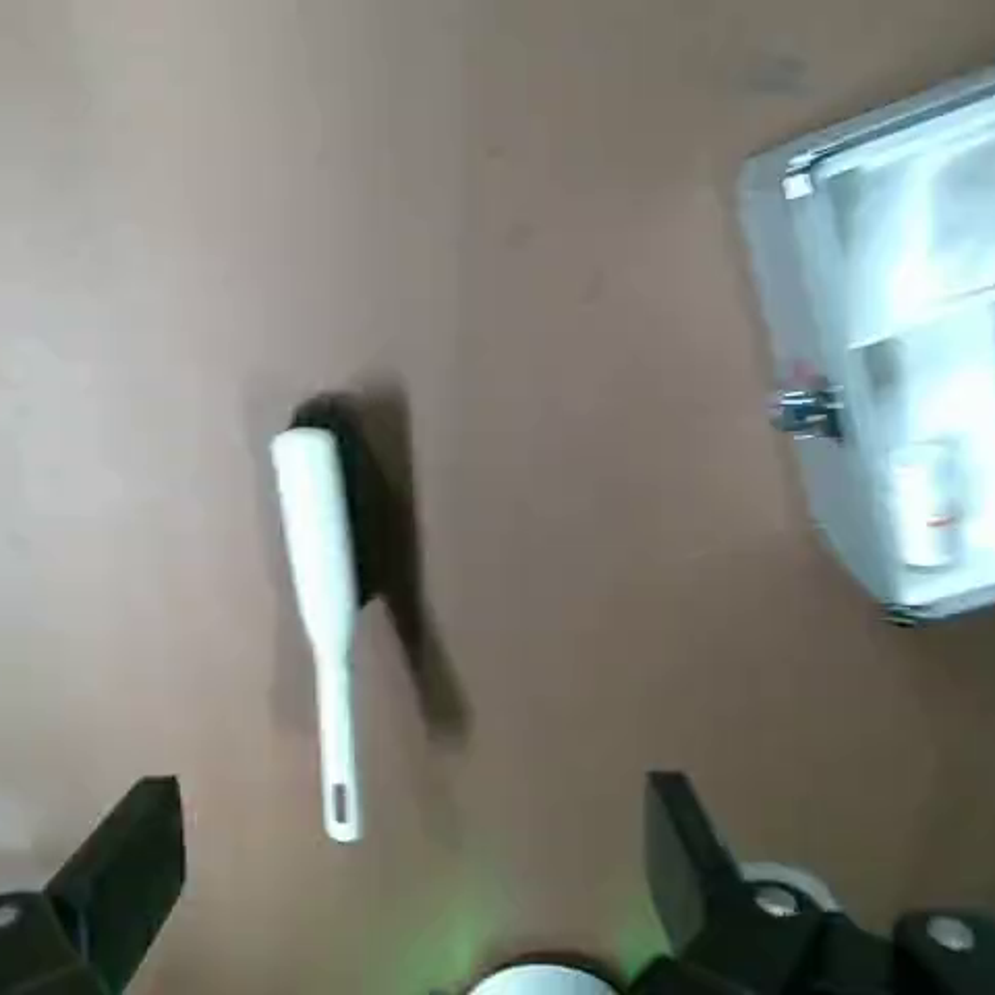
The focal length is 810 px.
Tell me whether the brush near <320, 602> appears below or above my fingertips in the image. Above.
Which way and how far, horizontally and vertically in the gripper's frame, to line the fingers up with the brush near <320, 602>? 86 mm left; 53 mm down.
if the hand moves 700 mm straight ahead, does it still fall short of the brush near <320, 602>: No.
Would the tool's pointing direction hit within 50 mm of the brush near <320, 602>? No.
